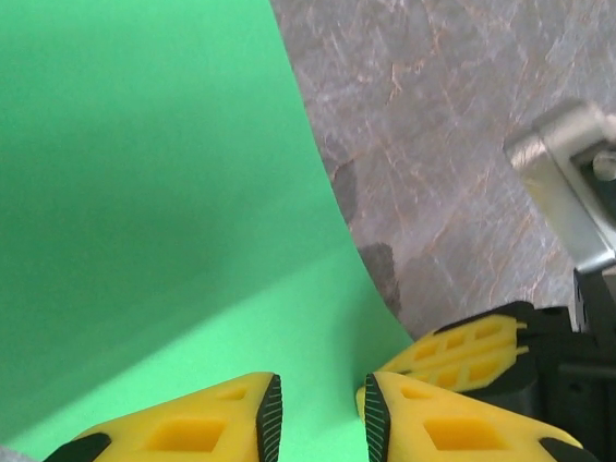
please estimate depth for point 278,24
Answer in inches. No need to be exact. 5 inches
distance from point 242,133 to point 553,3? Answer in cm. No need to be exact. 22 centimeters
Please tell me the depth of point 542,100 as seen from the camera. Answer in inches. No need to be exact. 9 inches
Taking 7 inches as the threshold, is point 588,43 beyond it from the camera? Yep
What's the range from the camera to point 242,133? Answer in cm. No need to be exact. 13 centimeters
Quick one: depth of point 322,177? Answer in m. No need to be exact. 0.15 meters
